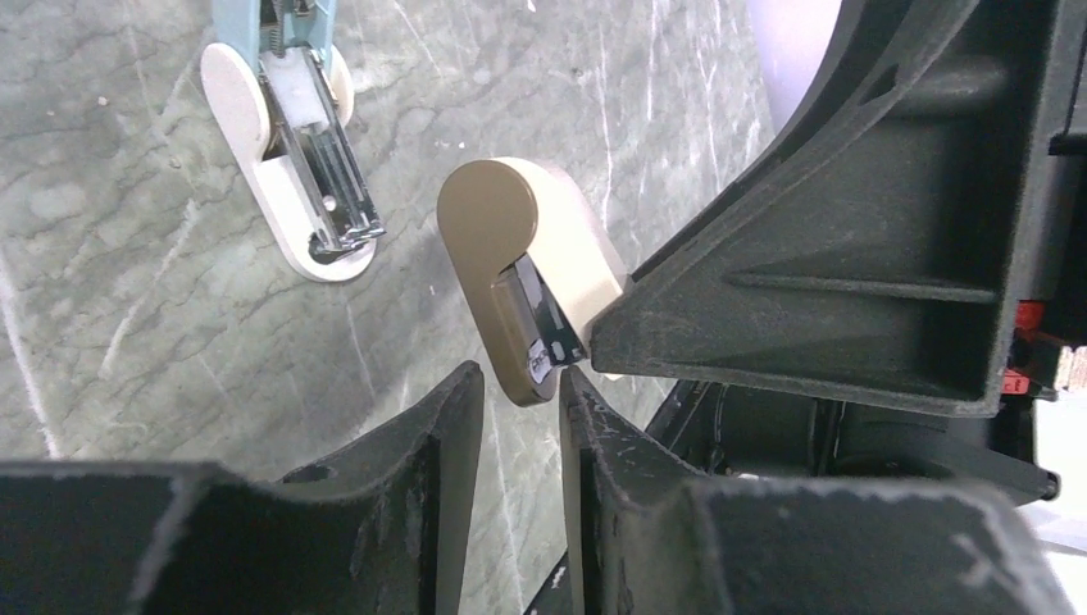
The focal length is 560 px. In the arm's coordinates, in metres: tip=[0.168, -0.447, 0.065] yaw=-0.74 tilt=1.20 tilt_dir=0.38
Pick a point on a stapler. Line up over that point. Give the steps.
Stapler: pixel (537, 263)
Going straight down, the gripper lands at: (519, 375)
Offset right in the image ≈ -0.012 m (measured parallel to the ground, though from here the point appears right of the landing spot)
Offset up in the image ≈ 0.027 m
Image right, in the arm's axes = (cos(yaw), sin(yaw)) = (cos(-0.74), sin(-0.74)) = (0.738, -0.674)
Image up, in the arm's axes = (-sin(yaw), cos(yaw)) = (0.674, 0.738)
Move = offset right * image right + offset up * image up = -0.012 * (0.738, -0.674) + 0.027 * (0.674, 0.738) = (0.009, 0.028) m
Target = tip + move = (0.168, -0.447) + (0.009, 0.028) = (0.177, -0.419) m
Distance to move = sqrt(0.009^2 + 0.028^2) = 0.029 m
Lined up to begin with (within 0.02 m)? 0.029 >= 0.02, so no
